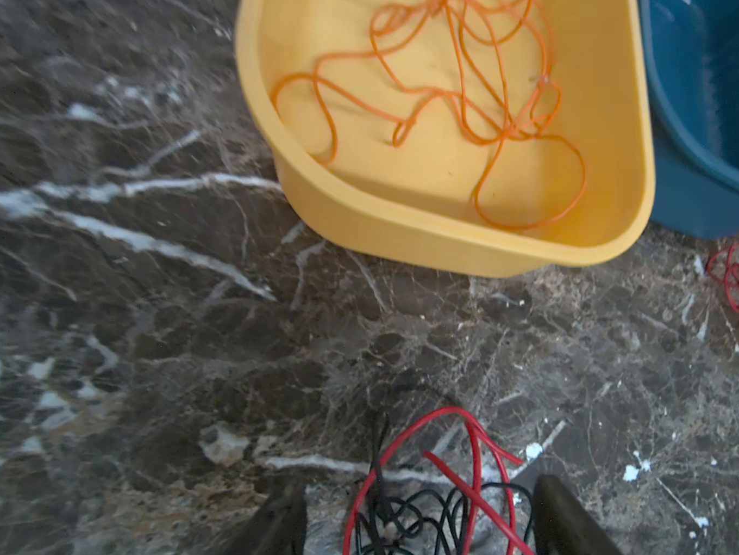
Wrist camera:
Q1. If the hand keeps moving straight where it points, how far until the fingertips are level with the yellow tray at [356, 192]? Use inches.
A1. 1.8 in

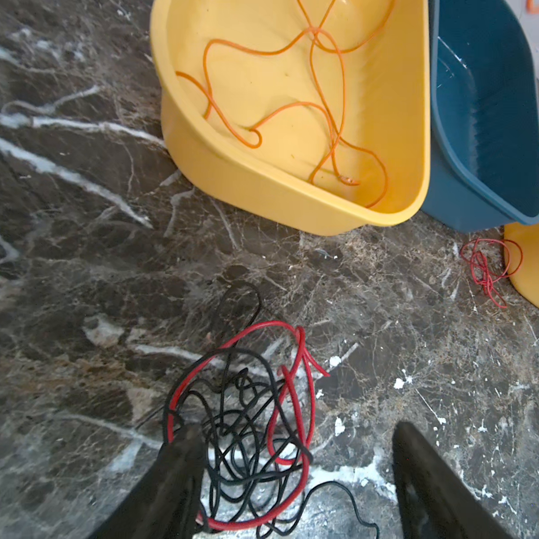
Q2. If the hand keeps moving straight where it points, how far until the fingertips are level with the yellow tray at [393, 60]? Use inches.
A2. 8.7 in

